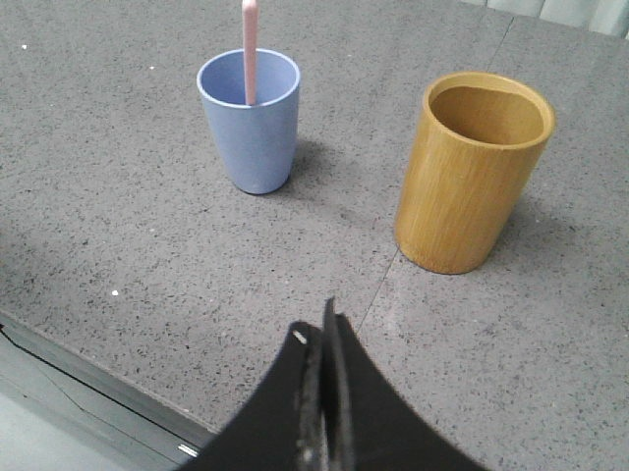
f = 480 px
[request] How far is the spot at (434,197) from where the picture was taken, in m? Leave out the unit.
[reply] 0.329
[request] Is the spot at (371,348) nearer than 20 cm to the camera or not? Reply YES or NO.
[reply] NO
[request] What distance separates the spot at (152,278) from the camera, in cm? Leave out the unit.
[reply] 37.6
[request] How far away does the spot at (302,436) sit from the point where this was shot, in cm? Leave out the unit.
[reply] 7.0
